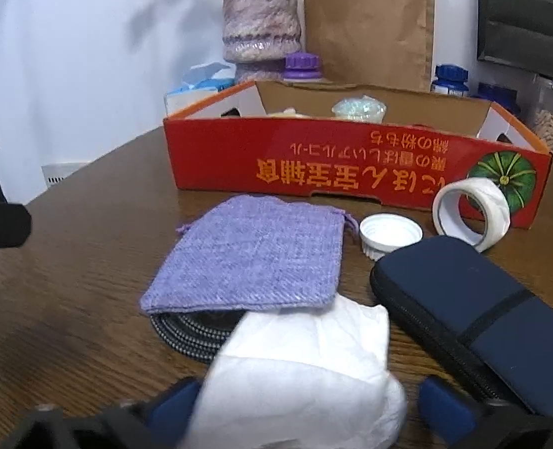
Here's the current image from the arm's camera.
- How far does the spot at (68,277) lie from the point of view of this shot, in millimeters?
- around 243 mm
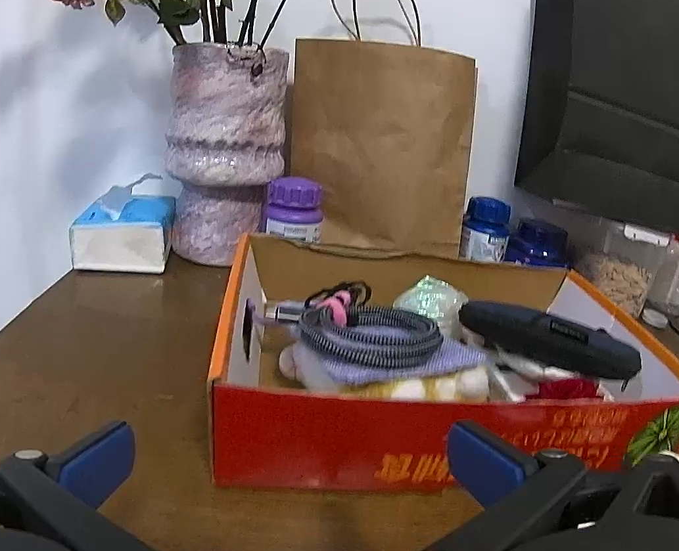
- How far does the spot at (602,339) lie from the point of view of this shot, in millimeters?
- around 291 mm
